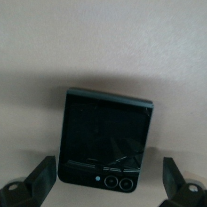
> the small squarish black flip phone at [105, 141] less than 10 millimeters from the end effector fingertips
No
